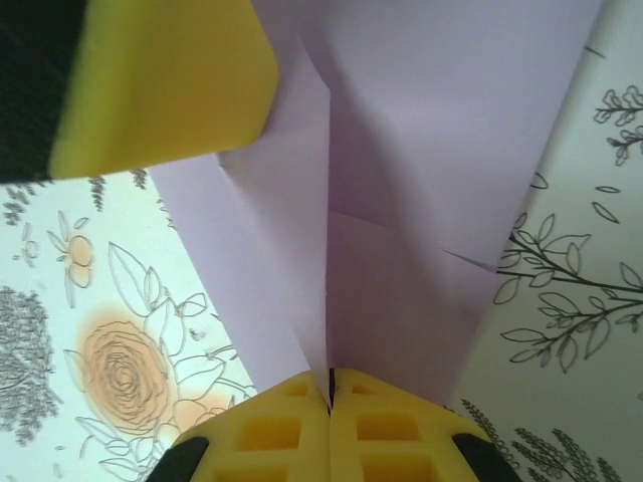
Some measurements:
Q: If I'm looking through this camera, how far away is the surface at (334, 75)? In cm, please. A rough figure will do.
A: Looking through the camera, the surface at (334, 75) is about 9 cm away.
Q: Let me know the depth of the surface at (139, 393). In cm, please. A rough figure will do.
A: The distance between the lens and the surface at (139, 393) is 13 cm.
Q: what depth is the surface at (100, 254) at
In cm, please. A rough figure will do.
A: Relative to the camera, the surface at (100, 254) sits at a depth of 13 cm.
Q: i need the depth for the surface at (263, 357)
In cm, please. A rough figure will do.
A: Measured from the camera, the surface at (263, 357) is 11 cm away.
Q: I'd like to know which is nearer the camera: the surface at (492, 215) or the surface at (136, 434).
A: Checking the surface at (492, 215) against the surface at (136, 434), the one with less depth is the surface at (492, 215).
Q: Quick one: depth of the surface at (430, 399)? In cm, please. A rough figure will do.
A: Seen from the camera, the surface at (430, 399) lies at a depth of 9 cm.
